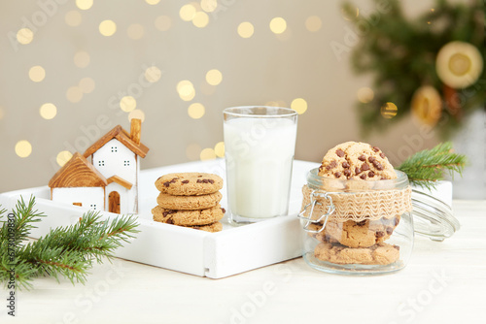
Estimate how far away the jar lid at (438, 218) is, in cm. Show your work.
Opposite edges: (412, 189), (458, 229)
Actual span ≈ 6.0 cm
Apparent span = √((458 − 412)² + (229 − 189)²) = 61 px
Focal length ≈ 1240 px
Depth = focal length × actual span / apparent span = 1240 × 6.0 / 61 = 122.0 cm
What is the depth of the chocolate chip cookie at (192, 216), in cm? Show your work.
Opposite edges: (152, 216), (224, 214)
Actual span ≈ 7.0 cm
Apparent span = √((224 − 152)² + (216 − 214)²) = 72 px
Depth = focal length × actual span / apparent span = 1240 × 7.0 / 72 = 120.6 cm
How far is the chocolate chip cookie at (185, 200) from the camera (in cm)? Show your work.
Opposite edges: (156, 202), (220, 200)
Actual span ≈ 6.2 cm
Apparent span = √((220 − 156)² + (202 − 200)²) = 64 px
Depth = focal length × actual span / apparent span = 1240 × 6.2 / 64 = 120.1 cm
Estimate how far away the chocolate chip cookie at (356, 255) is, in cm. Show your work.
Opposite edges: (313, 253), (399, 254)
Actual span ≈ 7.9 cm
Apparent span = √((399 − 313)² + (254 − 253)²) = 86 px
Depth = focal length × actual span / apparent span = 1240 × 7.9 / 86 = 113.9 cm
